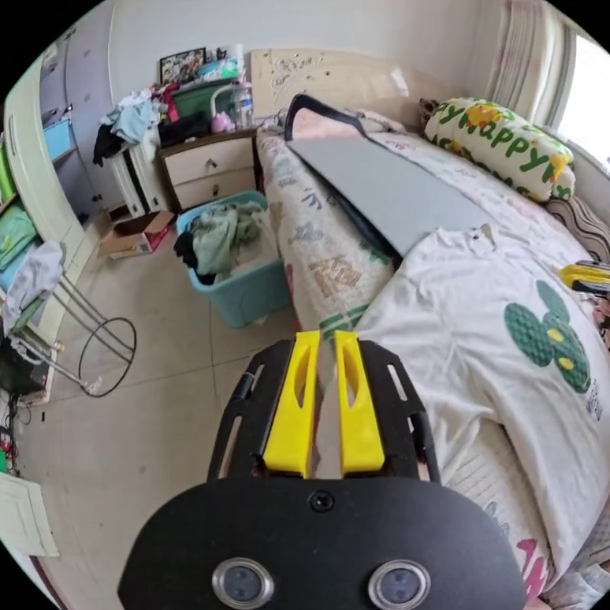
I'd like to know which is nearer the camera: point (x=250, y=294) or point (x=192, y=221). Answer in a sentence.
It looks like point (x=250, y=294) is nearer.
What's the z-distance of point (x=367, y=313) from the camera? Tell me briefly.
29.5 centimetres or so.
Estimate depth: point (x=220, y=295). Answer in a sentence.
I'd estimate 65.5 centimetres.
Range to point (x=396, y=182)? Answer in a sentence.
Point (x=396, y=182) sits about 59.3 centimetres away.
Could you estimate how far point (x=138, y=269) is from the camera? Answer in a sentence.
I'd estimate 113.3 centimetres.
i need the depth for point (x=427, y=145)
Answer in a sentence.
It's about 114.5 centimetres away.
